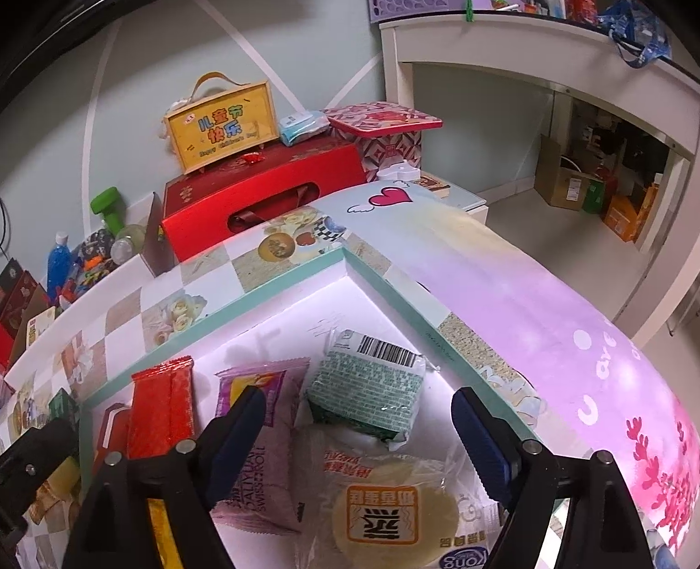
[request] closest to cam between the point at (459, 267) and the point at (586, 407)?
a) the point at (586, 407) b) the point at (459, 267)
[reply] a
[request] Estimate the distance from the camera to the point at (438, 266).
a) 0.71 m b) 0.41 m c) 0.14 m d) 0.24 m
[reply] d
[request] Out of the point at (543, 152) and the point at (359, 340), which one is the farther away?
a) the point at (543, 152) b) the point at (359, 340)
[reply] a
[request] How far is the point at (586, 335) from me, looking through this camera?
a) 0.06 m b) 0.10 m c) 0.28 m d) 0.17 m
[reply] d
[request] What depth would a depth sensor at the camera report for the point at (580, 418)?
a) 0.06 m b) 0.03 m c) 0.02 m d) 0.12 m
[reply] d
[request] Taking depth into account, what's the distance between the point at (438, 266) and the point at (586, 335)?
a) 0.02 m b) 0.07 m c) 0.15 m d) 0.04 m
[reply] c
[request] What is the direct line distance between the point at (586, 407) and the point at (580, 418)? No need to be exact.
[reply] 0.01 m
